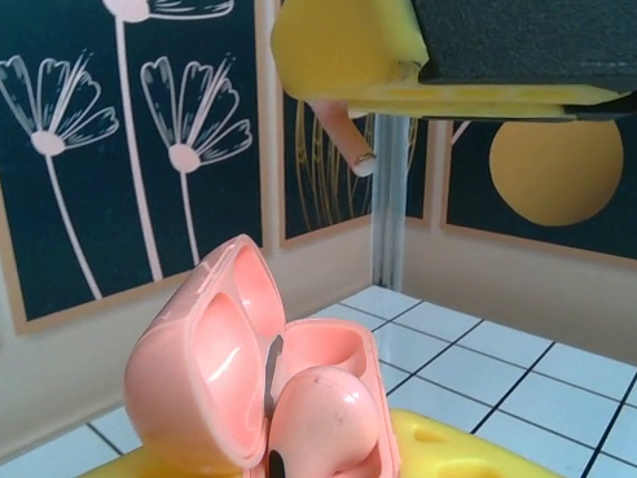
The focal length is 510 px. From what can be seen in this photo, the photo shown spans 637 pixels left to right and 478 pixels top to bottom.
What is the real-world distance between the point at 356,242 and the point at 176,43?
1.438 feet

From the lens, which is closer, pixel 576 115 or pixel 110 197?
pixel 576 115

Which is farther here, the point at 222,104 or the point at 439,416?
the point at 222,104

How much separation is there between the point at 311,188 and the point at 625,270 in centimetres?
43.9

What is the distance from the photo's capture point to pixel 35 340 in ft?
1.612

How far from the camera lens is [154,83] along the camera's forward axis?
1.769 ft

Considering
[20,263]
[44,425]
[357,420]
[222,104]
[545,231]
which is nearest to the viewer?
[357,420]

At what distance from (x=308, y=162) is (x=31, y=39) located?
0.384 meters

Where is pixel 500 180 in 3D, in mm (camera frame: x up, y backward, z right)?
(86, -764, 270)

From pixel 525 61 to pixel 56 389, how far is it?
55.9 cm

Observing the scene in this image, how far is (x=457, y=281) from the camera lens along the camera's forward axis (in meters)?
0.838

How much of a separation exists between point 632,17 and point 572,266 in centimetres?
71.9

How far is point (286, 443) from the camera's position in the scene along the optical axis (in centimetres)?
6.6

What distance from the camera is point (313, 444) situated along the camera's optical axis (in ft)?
0.213

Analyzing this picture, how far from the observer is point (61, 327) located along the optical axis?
1.670 feet

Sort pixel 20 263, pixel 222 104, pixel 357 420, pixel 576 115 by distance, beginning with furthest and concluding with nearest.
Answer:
1. pixel 222 104
2. pixel 20 263
3. pixel 576 115
4. pixel 357 420

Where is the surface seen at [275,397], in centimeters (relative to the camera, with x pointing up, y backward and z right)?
(-2.5, -8.0, -0.7)

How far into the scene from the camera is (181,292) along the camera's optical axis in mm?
77

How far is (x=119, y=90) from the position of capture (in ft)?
1.678

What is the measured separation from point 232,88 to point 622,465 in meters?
0.562

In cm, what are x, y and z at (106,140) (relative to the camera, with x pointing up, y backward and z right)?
(9.8, -51.2, -21.2)

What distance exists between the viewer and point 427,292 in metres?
0.880

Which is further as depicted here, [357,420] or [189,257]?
[189,257]
